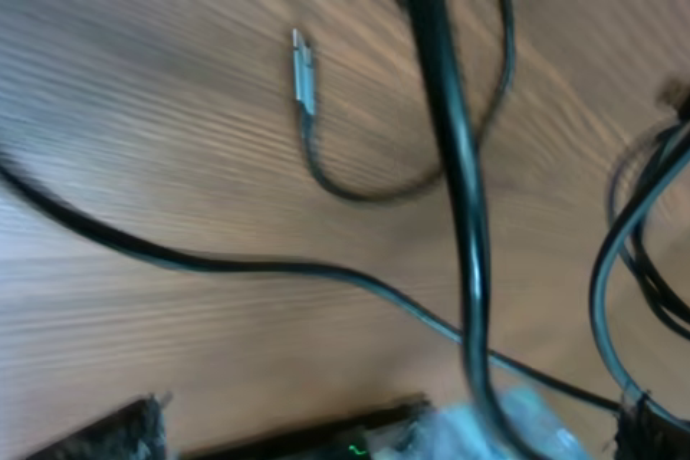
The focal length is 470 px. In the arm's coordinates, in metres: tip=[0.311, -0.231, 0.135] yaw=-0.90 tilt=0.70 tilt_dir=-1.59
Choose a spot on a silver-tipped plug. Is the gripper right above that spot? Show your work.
Silver-tipped plug: at (302, 55)
Going straight down, the gripper lands at: (181, 96)
Error right in the image: about 0.049 m
Error up in the image: about 0.003 m
Image right, in the arm's axes = (cos(yaw), sin(yaw)) = (cos(-0.90), sin(-0.90)) = (0.622, -0.783)
Image up, in the arm's axes = (-sin(yaw), cos(yaw)) = (0.783, 0.622)
Move = error right * image right + error up * image up = 0.049 * (0.622, -0.783) + 0.003 * (0.783, 0.622) = (0.033, -0.037) m
New position = tip + move = (0.311, -0.231) + (0.033, -0.037) = (0.344, -0.268) m
Length of the move = sqrt(0.033^2 + (-0.037)^2) = 0.050 m
Lined up (within 0.02 m)? 0.050 >= 0.02, so no
